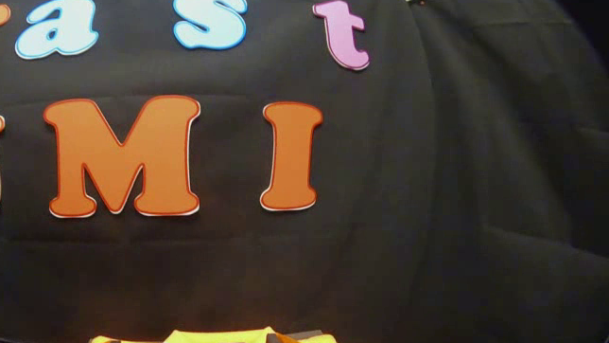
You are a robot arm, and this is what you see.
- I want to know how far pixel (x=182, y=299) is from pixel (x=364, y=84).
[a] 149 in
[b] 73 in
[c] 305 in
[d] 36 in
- [d] 36 in
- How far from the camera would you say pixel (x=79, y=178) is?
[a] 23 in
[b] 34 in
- [a] 23 in
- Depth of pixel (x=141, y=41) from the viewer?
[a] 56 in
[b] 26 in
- [b] 26 in
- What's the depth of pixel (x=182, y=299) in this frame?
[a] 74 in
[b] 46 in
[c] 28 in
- [c] 28 in
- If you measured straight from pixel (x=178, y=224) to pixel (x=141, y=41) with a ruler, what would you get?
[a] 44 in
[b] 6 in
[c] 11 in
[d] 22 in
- [d] 22 in
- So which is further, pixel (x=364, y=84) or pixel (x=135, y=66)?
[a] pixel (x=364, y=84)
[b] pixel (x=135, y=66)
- [a] pixel (x=364, y=84)
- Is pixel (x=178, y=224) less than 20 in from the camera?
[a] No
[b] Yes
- [a] No
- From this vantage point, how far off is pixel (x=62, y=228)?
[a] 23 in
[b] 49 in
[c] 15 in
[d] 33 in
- [a] 23 in
